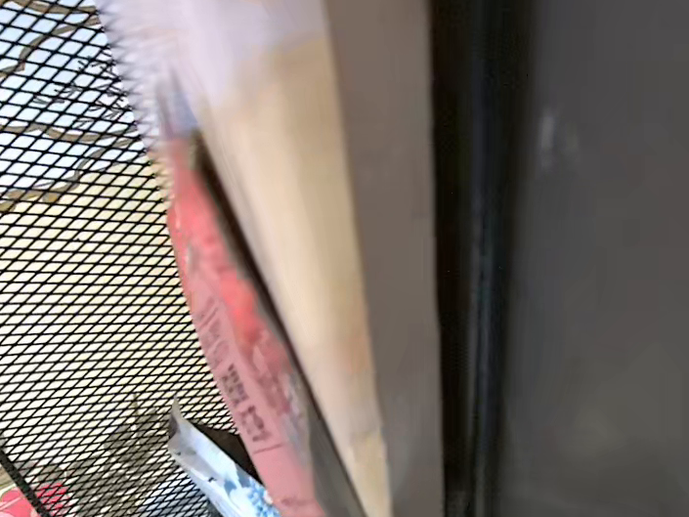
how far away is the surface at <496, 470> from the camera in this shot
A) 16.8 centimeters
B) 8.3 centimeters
B) 8.3 centimeters

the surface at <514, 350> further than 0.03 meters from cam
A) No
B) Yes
B) Yes

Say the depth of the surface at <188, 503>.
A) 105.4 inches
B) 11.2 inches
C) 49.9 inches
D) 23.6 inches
B) 11.2 inches

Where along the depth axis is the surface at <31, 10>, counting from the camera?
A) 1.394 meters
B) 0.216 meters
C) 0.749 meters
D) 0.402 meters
D) 0.402 meters

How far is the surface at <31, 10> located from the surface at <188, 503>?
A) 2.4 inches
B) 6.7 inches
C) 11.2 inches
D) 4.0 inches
C) 11.2 inches

